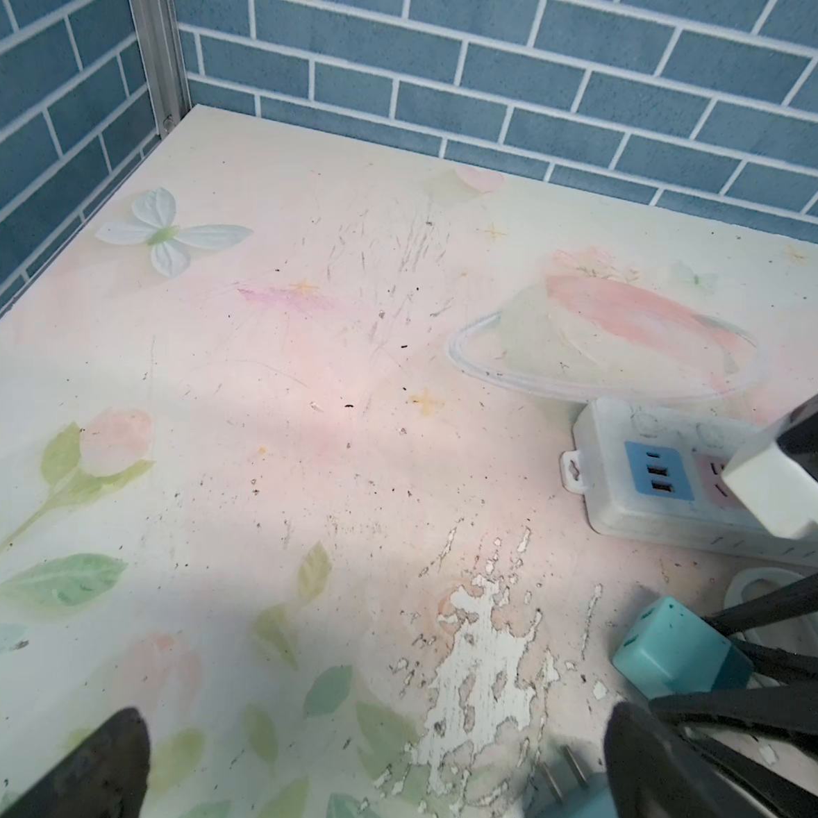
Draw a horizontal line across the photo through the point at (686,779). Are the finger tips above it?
Yes.
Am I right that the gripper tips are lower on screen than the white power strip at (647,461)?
Yes.
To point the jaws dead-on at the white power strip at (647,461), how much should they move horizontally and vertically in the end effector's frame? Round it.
It's 16 centimetres to the right and 4 centimetres down in the gripper's frame.
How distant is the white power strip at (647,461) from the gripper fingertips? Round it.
24 centimetres from the fingertips.
